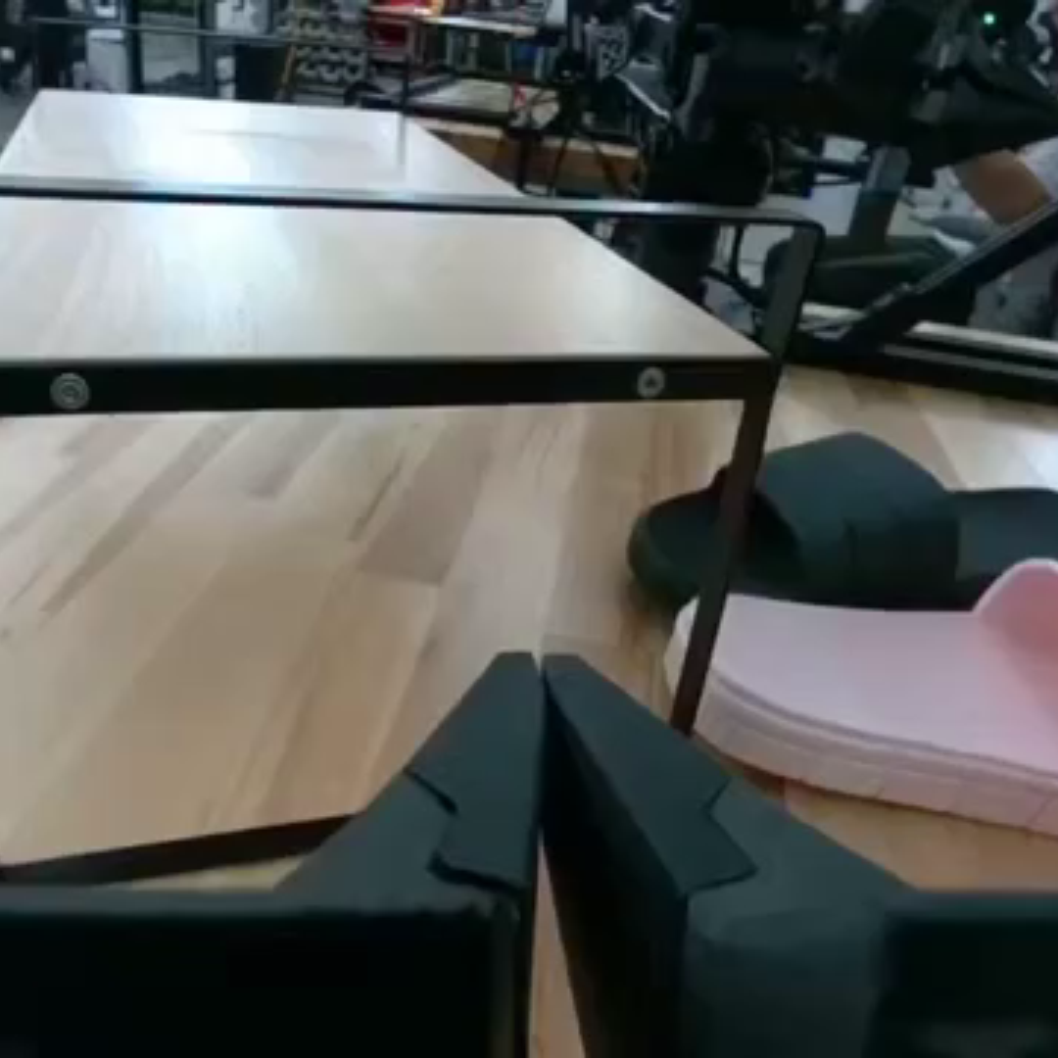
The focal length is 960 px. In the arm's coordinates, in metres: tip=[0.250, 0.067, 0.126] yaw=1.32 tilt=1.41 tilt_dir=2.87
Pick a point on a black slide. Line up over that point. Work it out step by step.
Black slide: at (862, 539)
Spot straight below the gripper: below the image
Gap right in the image ≈ 0.161 m
Gap up in the image ≈ 0.252 m
Image right, in the arm's axes = (cos(yaw), sin(yaw)) = (cos(1.32), sin(1.32)) = (0.248, 0.969)
Image up, in the arm's axes = (-sin(yaw), cos(yaw)) = (-0.969, 0.248)
Move = gap right × image right + gap up × image up = 0.161 × (0.248, 0.969) + 0.252 × (-0.969, 0.248) = (-0.204, 0.219) m
Goal = tip + move = (0.250, 0.067) + (-0.204, 0.219) = (0.046, 0.286) m
Length of the move = √((-0.204)² + 0.219²) = 0.299 m
Lined up to begin with (within 0.02 m)? 0.299 ≥ 0.02, so no
